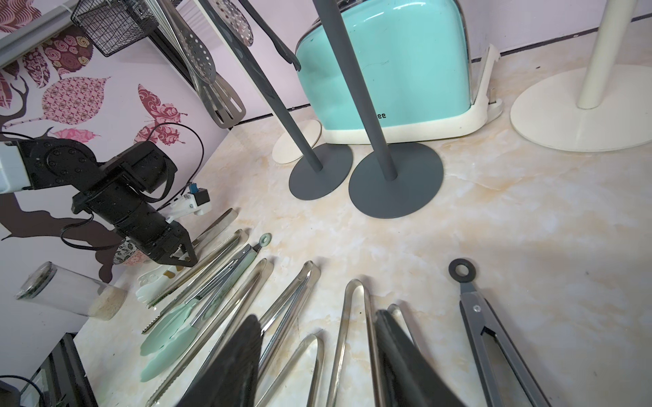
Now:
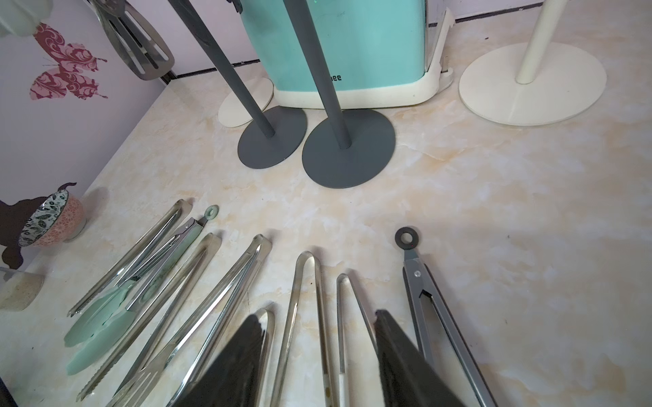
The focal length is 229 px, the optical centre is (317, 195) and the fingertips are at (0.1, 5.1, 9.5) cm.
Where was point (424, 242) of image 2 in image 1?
[483, 275]
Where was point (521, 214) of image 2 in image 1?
[601, 248]
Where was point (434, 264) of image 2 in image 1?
[496, 299]
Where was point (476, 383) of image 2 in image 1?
out of view
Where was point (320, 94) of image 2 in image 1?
[367, 130]
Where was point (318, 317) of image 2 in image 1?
[368, 349]
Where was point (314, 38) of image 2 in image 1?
[361, 82]
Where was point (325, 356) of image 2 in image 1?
[378, 392]
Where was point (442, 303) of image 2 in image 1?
[509, 344]
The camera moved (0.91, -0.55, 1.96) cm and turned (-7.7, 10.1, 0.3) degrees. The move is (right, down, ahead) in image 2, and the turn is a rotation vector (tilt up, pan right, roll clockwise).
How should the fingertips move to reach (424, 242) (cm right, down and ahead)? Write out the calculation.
In image 1: (483, 275)
Lens distortion: small
Corrected for the turn = (483, 275) rotated by (7.7, -10.1, -0.3) degrees = (424, 235)
Shift in y = 235 - 242 = -7 px, too small to triangulate
Depth by eye ≈ 24.1 cm
Right of the camera ≈ 11.3 cm
Down from the camera ≈ 4.6 cm
From the fingertips = (right, down, depth) - fingertips = (11.3, 4.6, 24.1) - (0.1, 5.1, 9.5) = (11.2, -0.5, 14.6) cm
Between the fingers? no
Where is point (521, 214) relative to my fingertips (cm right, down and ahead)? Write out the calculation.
In image 1: (601, 248)
Lens distortion: small
Corrected for the turn = (601, 248) rotated by (7.7, -10.1, -0.3) degrees = (513, 209)
Shift in x = 513 - 521 = -8 px, too small to triangulate
Depth by eye ≈ 22.2 cm
Right of the camera ≈ 19.9 cm
Down from the camera ≈ 1.7 cm
From the fingertips = (right, down, depth) - fingertips = (19.9, 1.7, 22.2) - (0.1, 5.1, 9.5) = (19.8, -3.4, 12.7) cm
Between the fingers? no
